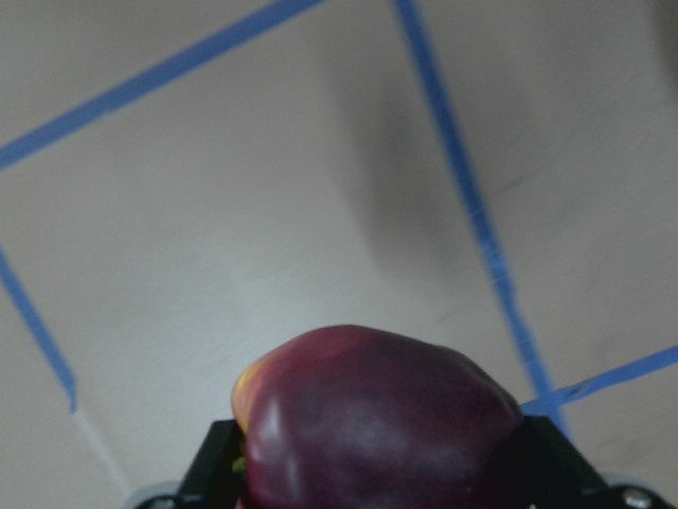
<question>what depth is the spot at pixel (458, 398) at
In millimetres, please. Just the number.</question>
<answer>146</answer>
<question>How far does the spot at pixel (57, 472) lie from the point of view of this shot? In millimetres, please. Just the number.</question>
<answer>302</answer>
<question>Need depth of the spot at pixel (11, 317) from the camera. In millimetres, please. Just the number.</question>
<answer>282</answer>
<question>From the camera's point of view, is the spot at pixel (76, 164) more than 660 millimeters away? True or false?</question>
<answer>False</answer>
<question>How much farther from the camera is the spot at pixel (459, 330) than the spot at pixel (566, 493)? In millimetres, please. Just the number.</question>
<answer>161</answer>
<question>How much is the distance from the spot at pixel (459, 330) to the spot at pixel (57, 472)? In millimetres, please. Just the number.</question>
<answer>259</answer>
<question>the depth at the spot at pixel (621, 188)? In millimetres, please. Just the number.</question>
<answer>260</answer>
<question>If you stretched a string from the spot at pixel (458, 398) straight to the spot at pixel (566, 493), how long would it be? In millimetres, please. Just the number.</question>
<answer>38</answer>
